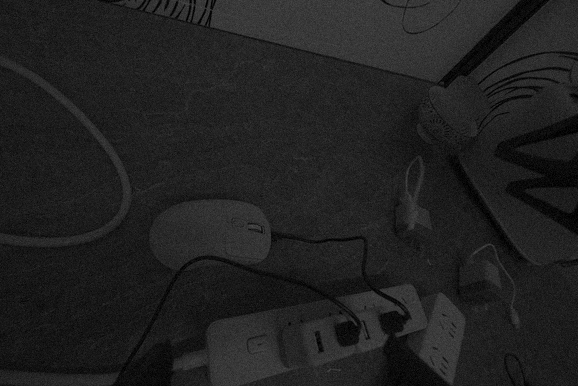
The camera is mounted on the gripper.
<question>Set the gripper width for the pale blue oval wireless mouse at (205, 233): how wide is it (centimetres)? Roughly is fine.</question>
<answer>about 5cm</answer>
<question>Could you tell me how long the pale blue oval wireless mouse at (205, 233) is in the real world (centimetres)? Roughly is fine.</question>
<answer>about 11cm</answer>
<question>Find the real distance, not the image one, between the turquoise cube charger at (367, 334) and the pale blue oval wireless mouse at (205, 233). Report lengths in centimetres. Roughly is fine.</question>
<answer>about 15cm</answer>
